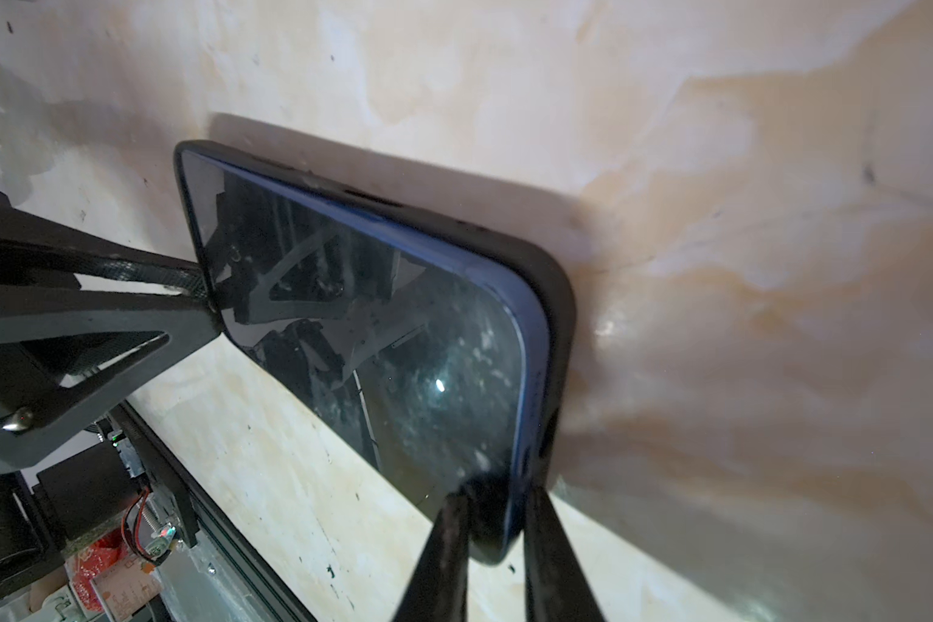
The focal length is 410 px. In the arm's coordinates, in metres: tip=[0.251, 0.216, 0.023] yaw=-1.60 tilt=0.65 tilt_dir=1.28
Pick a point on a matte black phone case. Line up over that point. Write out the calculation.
Matte black phone case: at (561, 322)
Where the gripper would land: (489, 511)
Gap right in the image ≈ 0.013 m
Gap up in the image ≈ 0.045 m
Image right, in the arm's axes = (cos(yaw), sin(yaw)) = (cos(-1.60), sin(-1.60)) = (-0.029, -1.000)
Image up, in the arm's axes = (-sin(yaw), cos(yaw)) = (1.000, -0.029)
Move = gap right × image right + gap up × image up = 0.013 × (-0.029, -1.000) + 0.045 × (1.000, -0.029) = (0.045, -0.014) m
Target = tip + move = (0.251, 0.216) + (0.045, -0.014) = (0.296, 0.202) m
Length of the move = √(0.045² + (-0.014)²) = 0.047 m
Lined up before the move (within 0.02 m)? 0.047 ≥ 0.02, so no
